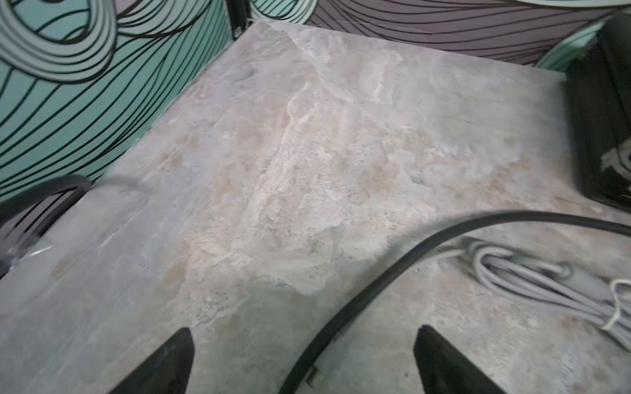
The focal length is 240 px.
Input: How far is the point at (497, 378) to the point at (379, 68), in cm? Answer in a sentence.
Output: The point at (379, 68) lies at a distance from the point at (497, 378) of about 29.2 cm.
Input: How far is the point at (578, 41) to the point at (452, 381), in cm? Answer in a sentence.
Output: The point at (452, 381) lies at a distance from the point at (578, 41) of about 45.4 cm.
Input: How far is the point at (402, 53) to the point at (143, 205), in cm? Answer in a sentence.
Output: The point at (143, 205) lies at a distance from the point at (402, 53) of about 33.9 cm.
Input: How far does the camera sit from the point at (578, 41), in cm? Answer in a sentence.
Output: The distance between the lens and the point at (578, 41) is 32.4 cm.
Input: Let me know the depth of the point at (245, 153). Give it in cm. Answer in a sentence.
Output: The point at (245, 153) appears at a camera distance of 21.4 cm.
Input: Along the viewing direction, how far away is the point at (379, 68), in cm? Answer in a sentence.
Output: Measured from the camera, the point at (379, 68) is 30.0 cm away.
